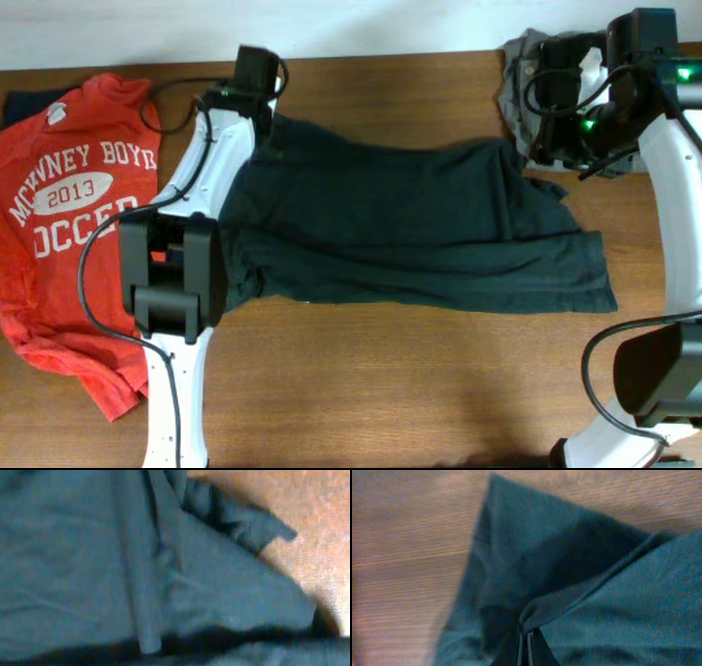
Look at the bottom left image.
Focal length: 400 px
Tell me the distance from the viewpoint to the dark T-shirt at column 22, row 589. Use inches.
about 12.3 inches
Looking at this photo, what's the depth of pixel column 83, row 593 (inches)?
about 12.2 inches
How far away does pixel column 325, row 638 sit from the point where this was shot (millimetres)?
about 297 millimetres
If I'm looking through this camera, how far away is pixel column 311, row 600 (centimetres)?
about 30.3 centimetres
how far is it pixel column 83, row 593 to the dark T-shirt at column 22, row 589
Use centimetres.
about 5.2 centimetres
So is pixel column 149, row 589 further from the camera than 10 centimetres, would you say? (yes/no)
yes
